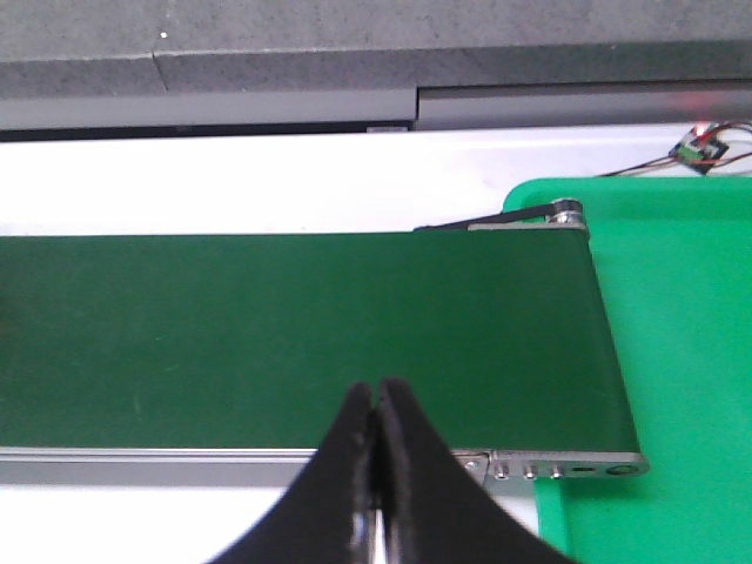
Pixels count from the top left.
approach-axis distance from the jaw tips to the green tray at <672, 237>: 33.8 cm.
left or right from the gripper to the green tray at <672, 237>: Right.
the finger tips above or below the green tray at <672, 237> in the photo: Below.
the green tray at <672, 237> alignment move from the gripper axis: Right 22.9 cm and down 6.6 cm.
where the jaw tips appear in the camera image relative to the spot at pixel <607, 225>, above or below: Below.
